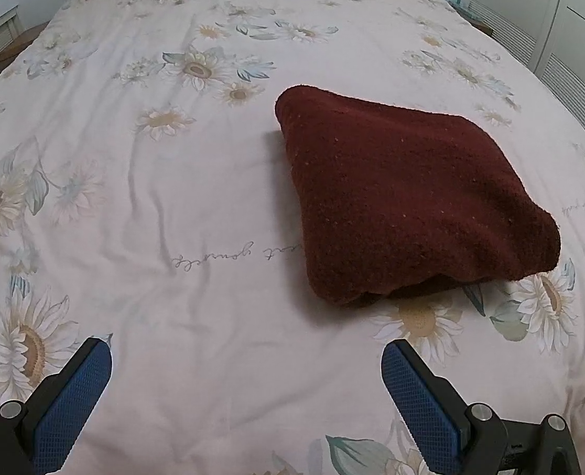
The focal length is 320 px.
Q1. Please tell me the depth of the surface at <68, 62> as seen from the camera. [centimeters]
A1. ~51.5 centimeters

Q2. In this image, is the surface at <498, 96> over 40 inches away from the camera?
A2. no

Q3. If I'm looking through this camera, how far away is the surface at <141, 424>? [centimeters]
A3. ~19.5 centimeters

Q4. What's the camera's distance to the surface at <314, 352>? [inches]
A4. ~9.6 inches

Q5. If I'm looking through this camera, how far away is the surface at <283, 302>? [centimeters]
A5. ~26.5 centimeters

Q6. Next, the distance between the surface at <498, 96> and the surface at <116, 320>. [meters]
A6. ~0.769 meters

